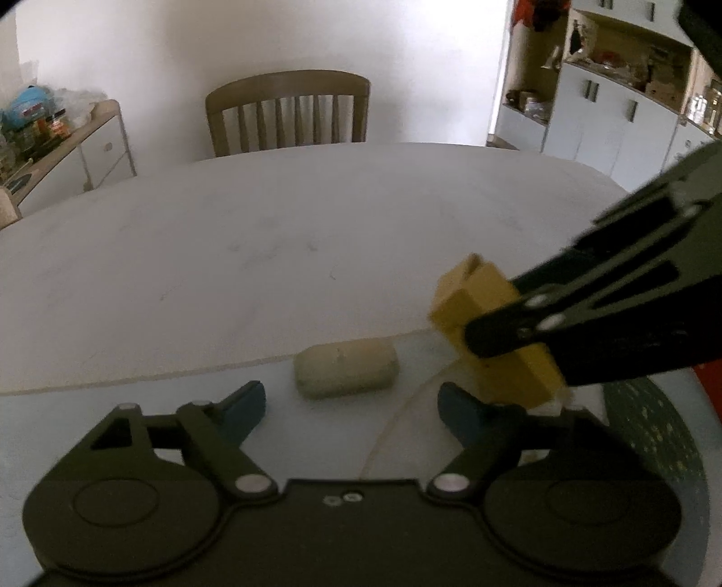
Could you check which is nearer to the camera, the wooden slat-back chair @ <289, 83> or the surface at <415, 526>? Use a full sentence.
Between the wooden slat-back chair @ <289, 83> and the surface at <415, 526>, the lens is nearest to the surface at <415, 526>.

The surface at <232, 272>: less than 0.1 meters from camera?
no

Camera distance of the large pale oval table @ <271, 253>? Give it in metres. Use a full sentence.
The range from the camera to the large pale oval table @ <271, 253> is 0.239 meters.

